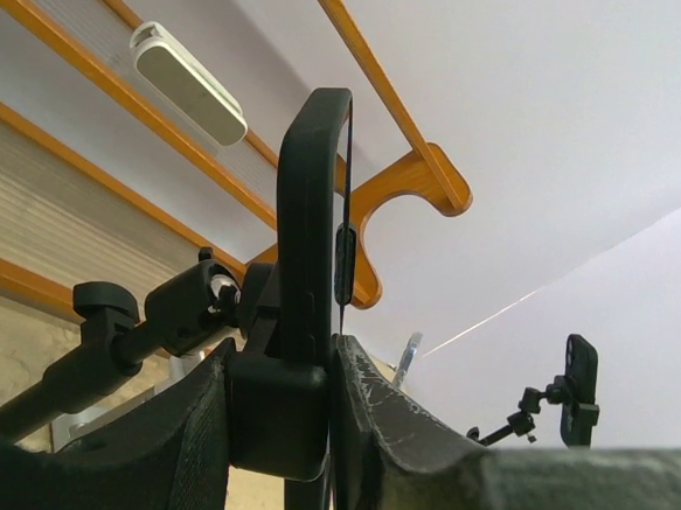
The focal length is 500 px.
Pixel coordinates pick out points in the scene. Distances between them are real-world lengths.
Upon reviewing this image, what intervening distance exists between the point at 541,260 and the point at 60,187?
2.856ft

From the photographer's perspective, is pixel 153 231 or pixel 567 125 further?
pixel 567 125

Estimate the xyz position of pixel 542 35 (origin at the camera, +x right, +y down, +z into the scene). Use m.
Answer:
(0.235, -0.256, 0.595)

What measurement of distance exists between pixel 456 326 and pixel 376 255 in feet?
1.278

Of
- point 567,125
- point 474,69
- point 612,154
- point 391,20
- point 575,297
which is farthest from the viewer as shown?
point 575,297

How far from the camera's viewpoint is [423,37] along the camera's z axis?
1.783 feet

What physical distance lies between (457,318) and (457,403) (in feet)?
0.606

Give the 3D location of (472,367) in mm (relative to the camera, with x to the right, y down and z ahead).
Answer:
(288, 246, 1110)

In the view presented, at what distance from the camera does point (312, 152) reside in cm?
11.1

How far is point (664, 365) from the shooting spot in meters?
0.933

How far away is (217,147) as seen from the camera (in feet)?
1.319

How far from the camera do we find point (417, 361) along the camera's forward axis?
1181 mm

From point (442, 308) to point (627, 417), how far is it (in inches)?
15.03

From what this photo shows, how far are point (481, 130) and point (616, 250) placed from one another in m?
0.576

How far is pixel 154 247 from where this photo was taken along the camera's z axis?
52.5 cm

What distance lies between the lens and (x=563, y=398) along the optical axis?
63.1 cm

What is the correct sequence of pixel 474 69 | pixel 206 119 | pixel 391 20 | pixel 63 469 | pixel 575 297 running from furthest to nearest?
pixel 575 297
pixel 474 69
pixel 391 20
pixel 206 119
pixel 63 469

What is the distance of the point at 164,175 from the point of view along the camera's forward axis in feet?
1.761

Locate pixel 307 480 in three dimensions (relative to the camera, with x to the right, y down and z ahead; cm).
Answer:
(-0.8, 5.6, 12.4)

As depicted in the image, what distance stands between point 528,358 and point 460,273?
27.3cm

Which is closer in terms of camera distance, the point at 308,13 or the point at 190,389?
the point at 190,389

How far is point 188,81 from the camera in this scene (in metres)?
0.355

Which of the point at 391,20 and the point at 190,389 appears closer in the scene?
the point at 190,389
